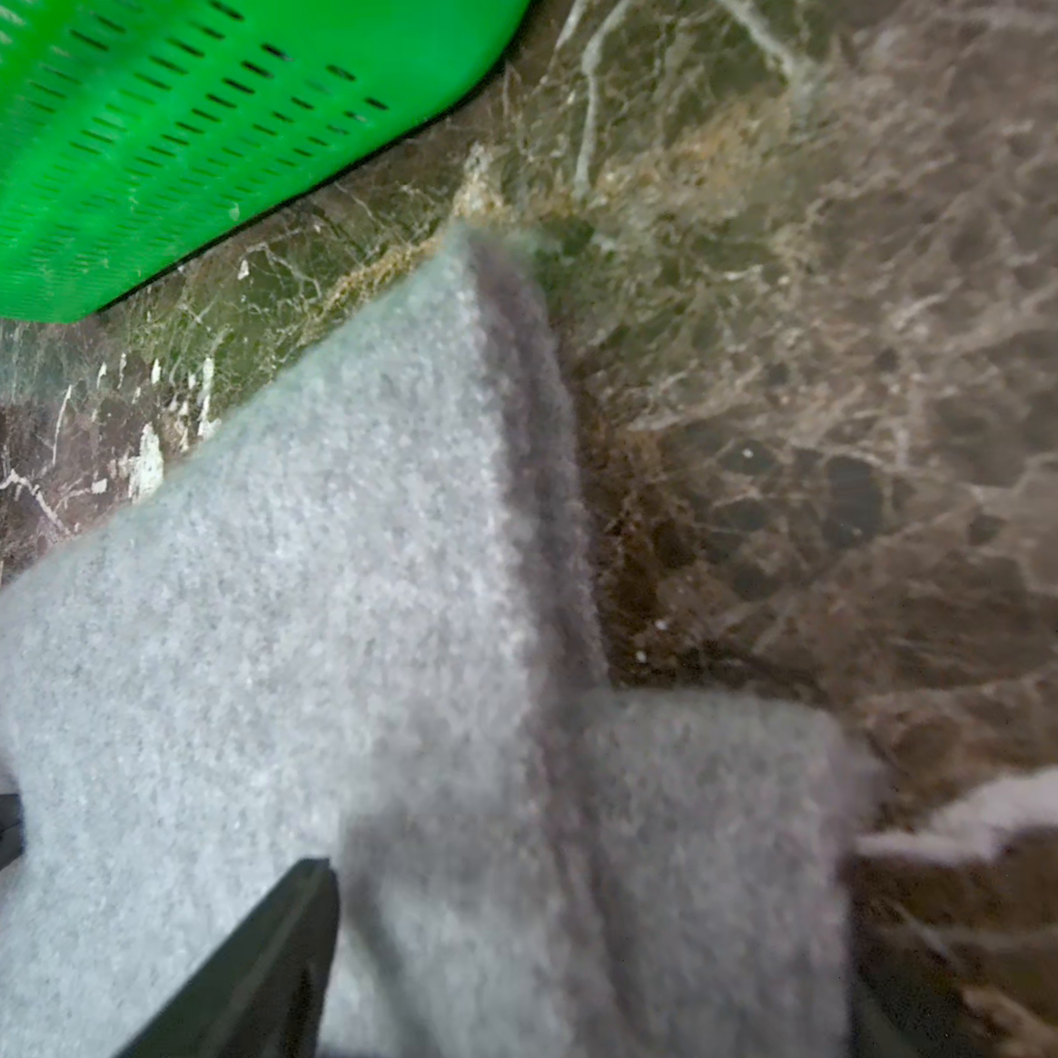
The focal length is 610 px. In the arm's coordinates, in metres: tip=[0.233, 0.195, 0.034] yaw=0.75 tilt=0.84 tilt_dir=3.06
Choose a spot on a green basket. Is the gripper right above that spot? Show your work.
Green basket: pixel (17, 149)
Going straight down, the gripper lands at: (627, 848)
Error right in the image ~ -0.118 m
Error up in the image ~ 0.142 m
Image right, in the arm's axes = (cos(yaw), sin(yaw)) = (cos(0.75), sin(0.75)) = (0.732, 0.682)
Image up, in the arm's axes = (-sin(yaw), cos(yaw)) = (-0.682, 0.732)
Move = error right * image right + error up * image up = -0.118 * (0.732, 0.682) + 0.142 * (-0.682, 0.732) = (-0.183, 0.023) m
New position = tip + move = (0.233, 0.195) + (-0.183, 0.023) = (0.050, 0.218) m
Distance to move = sqrt((-0.183)**2 + 0.023**2) = 0.184 m
Lined up (within 0.02 m)? 0.184 >= 0.02, so no
